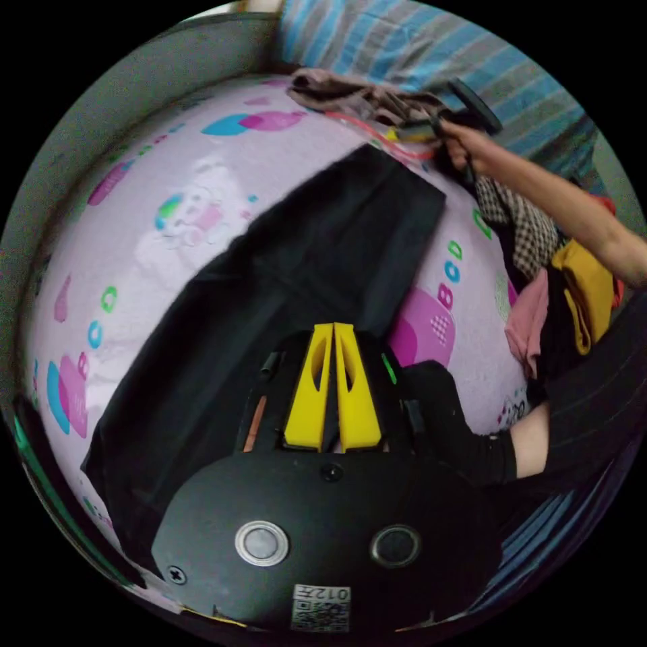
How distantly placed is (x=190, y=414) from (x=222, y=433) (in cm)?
4.3

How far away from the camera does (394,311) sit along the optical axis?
22.8 cm

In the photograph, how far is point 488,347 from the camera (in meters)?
0.288

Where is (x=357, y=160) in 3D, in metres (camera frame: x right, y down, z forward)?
(0.057, -0.315, 0.272)

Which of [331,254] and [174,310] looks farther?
[331,254]

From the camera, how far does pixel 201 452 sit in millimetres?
161

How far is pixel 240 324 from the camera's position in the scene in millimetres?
195

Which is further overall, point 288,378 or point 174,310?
point 174,310

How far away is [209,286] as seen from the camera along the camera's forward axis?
178mm

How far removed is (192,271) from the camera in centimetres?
19.2

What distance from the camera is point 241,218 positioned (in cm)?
21.3

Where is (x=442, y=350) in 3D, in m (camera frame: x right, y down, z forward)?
(0.174, 0.035, 0.254)

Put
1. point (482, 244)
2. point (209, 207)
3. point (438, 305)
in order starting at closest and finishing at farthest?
point (209, 207) → point (438, 305) → point (482, 244)

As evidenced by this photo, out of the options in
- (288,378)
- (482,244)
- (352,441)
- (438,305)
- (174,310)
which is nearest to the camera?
(352,441)

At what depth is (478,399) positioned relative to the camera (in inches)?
10.42

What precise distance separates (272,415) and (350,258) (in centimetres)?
21.5

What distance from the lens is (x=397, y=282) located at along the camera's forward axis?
9.41 inches

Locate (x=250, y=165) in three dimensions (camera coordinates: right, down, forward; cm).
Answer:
(-12.6, -26.6, 22.8)

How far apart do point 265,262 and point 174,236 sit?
144 millimetres

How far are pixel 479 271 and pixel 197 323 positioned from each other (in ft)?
1.617

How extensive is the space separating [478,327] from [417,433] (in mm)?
336

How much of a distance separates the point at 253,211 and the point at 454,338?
353 mm

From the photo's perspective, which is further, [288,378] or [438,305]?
[438,305]
